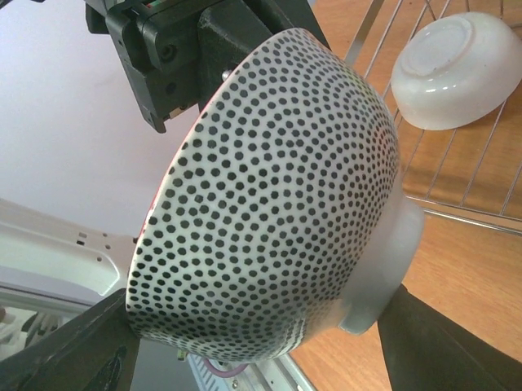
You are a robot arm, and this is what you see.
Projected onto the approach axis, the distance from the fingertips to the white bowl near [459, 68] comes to 0.210 m.
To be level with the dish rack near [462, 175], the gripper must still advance 0.205 m.
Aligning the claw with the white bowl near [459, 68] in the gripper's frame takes 0.163 m right and 0.051 m up.
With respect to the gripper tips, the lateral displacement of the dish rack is 0.188 m right.
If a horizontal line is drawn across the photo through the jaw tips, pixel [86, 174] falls above it.
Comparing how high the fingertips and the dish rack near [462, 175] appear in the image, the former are lower.
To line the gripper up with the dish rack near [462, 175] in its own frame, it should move 0.188 m right and 0.043 m down.
